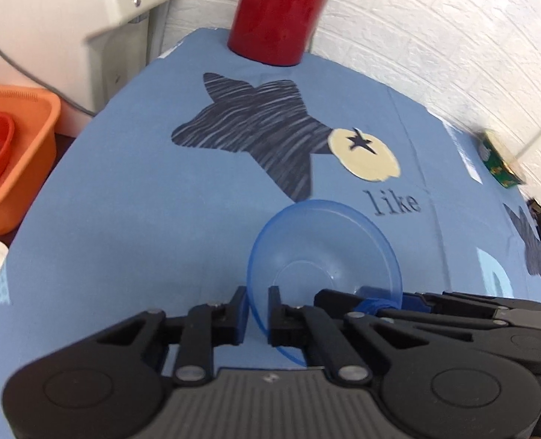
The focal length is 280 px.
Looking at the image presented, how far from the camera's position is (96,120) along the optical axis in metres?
0.25

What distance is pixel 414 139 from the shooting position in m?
0.41

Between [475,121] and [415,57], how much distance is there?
247 mm

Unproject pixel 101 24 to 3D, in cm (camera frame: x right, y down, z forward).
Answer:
(-22.9, -26.5, 25.3)

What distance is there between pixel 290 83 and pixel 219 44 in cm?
15.8

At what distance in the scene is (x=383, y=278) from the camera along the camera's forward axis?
16.9 centimetres

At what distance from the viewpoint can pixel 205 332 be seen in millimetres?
80

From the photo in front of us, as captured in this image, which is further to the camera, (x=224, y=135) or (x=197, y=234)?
(x=224, y=135)

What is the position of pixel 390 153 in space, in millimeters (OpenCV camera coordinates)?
(169, -94, 360)

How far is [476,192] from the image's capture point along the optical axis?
0.40 m

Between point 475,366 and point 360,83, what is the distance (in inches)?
21.13

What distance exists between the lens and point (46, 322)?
0.14 m

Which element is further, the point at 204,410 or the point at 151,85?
the point at 151,85

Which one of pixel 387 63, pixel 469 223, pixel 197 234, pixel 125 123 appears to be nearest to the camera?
pixel 197 234

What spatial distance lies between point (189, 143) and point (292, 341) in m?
0.22

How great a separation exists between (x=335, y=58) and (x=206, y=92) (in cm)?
32.7

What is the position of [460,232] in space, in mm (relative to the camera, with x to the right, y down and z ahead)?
(262, 17, 319)

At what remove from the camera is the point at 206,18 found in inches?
17.43

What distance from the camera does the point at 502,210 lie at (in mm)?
413

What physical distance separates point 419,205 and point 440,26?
1.326 feet

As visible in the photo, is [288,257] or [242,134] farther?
[242,134]

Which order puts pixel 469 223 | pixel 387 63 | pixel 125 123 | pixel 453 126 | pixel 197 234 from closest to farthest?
pixel 197 234 < pixel 125 123 < pixel 469 223 < pixel 387 63 < pixel 453 126

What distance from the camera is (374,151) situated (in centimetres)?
34.9
